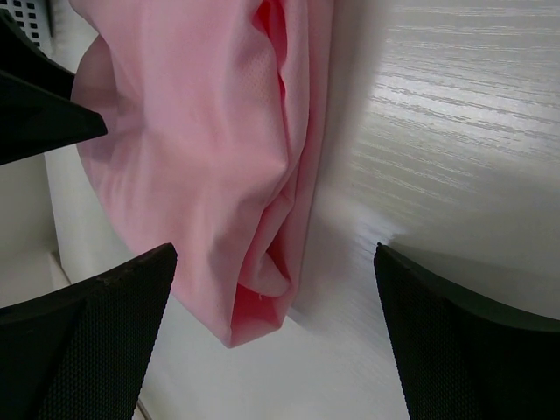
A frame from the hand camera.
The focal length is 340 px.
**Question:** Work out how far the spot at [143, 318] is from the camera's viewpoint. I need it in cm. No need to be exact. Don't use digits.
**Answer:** twelve centimetres

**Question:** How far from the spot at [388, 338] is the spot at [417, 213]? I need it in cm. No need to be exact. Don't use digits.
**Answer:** six centimetres

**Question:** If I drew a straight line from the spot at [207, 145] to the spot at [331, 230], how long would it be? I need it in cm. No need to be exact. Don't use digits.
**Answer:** seven centimetres

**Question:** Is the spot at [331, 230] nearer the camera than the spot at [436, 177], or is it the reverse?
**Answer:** the spot at [436, 177]

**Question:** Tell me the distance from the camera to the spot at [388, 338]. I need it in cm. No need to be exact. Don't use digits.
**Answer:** fifteen centimetres

